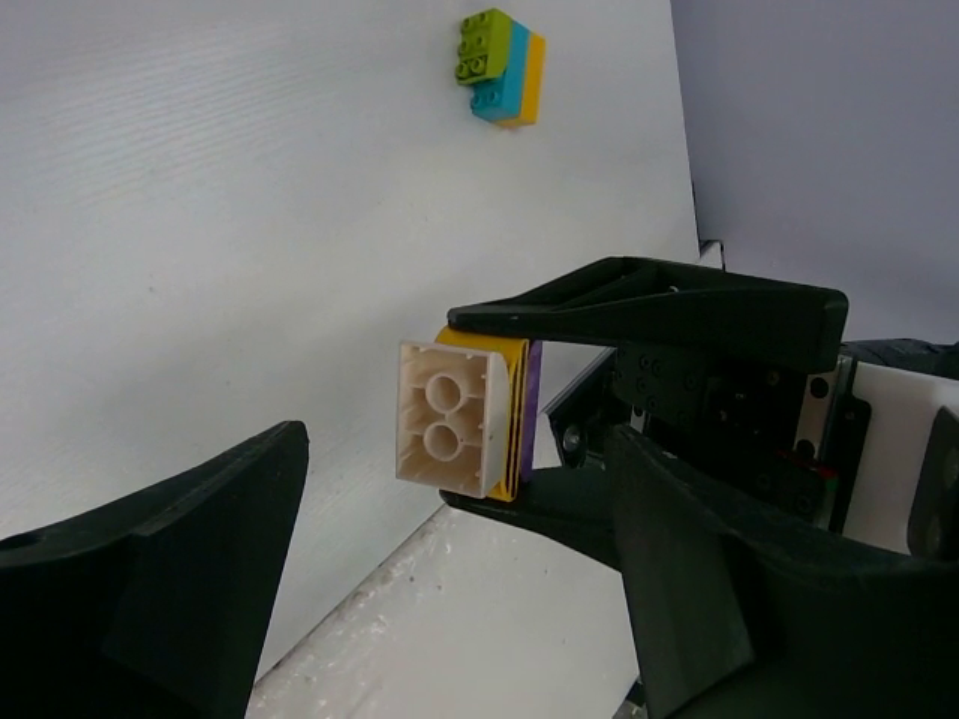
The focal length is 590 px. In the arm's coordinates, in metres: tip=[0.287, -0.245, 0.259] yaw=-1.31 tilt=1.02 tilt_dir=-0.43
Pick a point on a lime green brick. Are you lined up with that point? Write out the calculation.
Lime green brick: at (484, 33)
Going straight down, the gripper lands at: (145, 348)
Gap right in the picture ~ 0.221 m
Gap up in the picture ~ 0.207 m
Picture right, in the arm's axes = (cos(yaw), sin(yaw)) = (cos(-1.31), sin(-1.31)) = (0.258, -0.966)
Picture up, in the arm's axes = (-sin(yaw), cos(yaw)) = (0.966, 0.258)
Move = gap right * picture right + gap up * picture up = 0.221 * (0.258, -0.966) + 0.207 * (0.966, 0.258) = (0.257, -0.160) m
Goal = tip + move = (0.287, -0.245) + (0.257, -0.160) = (0.544, -0.405) m
Length of the move = sqrt(0.257**2 + (-0.160)**2) = 0.303 m
Lined up (within 0.02 m)? 0.303 >= 0.02, so no
